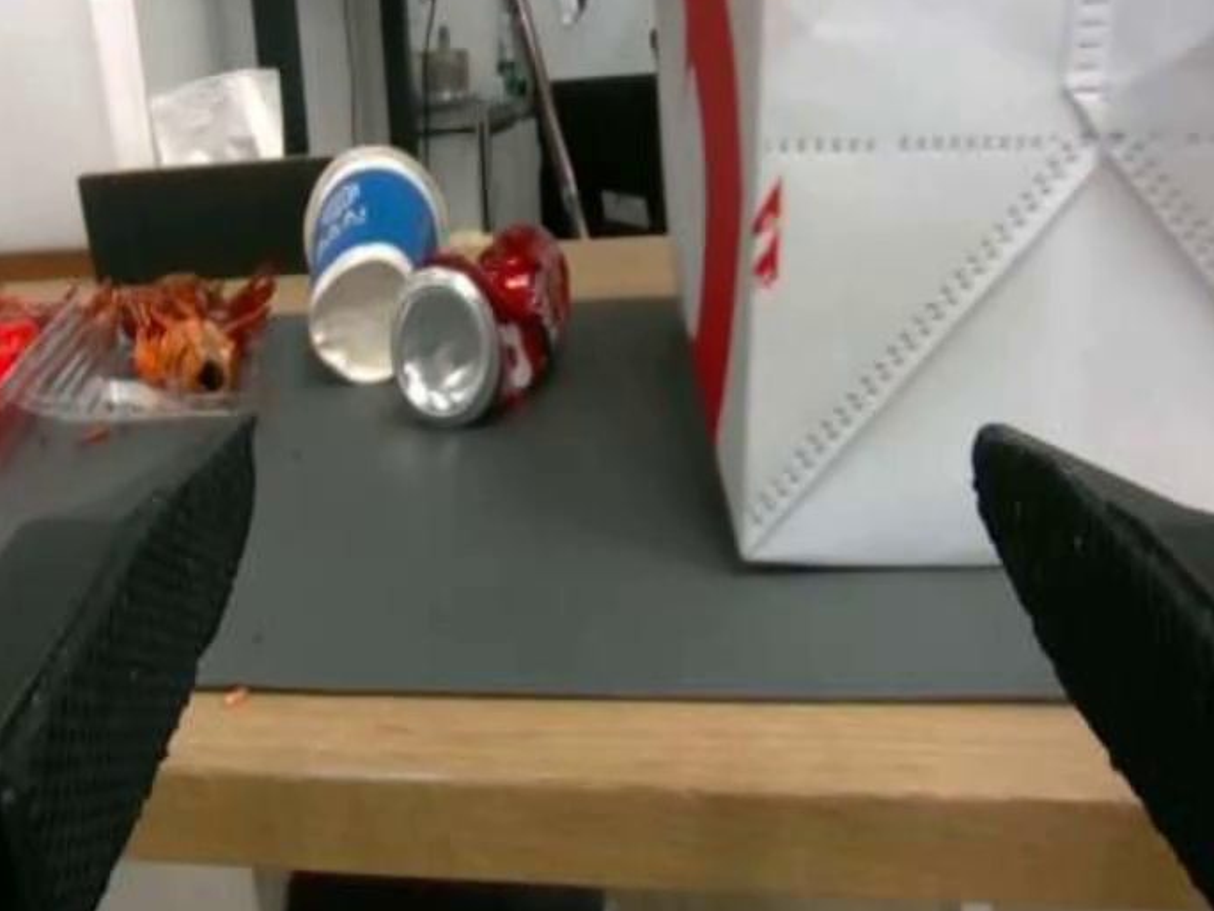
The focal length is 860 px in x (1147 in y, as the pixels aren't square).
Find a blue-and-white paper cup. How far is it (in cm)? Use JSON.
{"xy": [378, 210], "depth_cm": 49.8}
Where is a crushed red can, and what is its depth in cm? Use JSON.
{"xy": [479, 325], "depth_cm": 39.4}
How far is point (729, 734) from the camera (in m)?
0.20
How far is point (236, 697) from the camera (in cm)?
22.5
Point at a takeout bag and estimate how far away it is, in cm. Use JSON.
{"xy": [1023, 36], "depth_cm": 22.2}
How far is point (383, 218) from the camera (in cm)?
49.3
